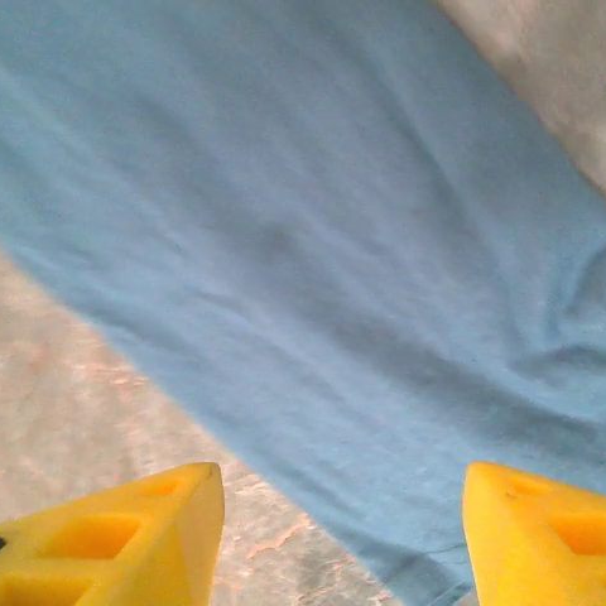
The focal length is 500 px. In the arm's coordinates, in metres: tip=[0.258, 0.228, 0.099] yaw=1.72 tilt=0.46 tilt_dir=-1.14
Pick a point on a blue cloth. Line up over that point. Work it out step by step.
Blue cloth: at (298, 202)
Where the gripper would land: (456, 279)
Offset right in the picture ~ -0.055 m
Offset up in the picture ~ 0.017 m
Picture right, in the arm's axes = (cos(yaw), sin(yaw)) = (cos(1.72), sin(1.72)) = (-0.149, 0.989)
Picture up, in the arm's axes = (-sin(yaw), cos(yaw)) = (-0.989, -0.149)
Move = offset right * picture right + offset up * picture up = -0.055 * (-0.149, 0.989) + 0.017 * (-0.989, -0.149) = (-0.009, -0.057) m
Goal = tip + move = (0.258, 0.228) + (-0.009, -0.057) = (0.249, 0.171) m
Distance to move = sqrt((-0.009)**2 + (-0.057)**2) = 0.058 m
Already lined up (within 0.02 m)? 0.058 >= 0.02, so no
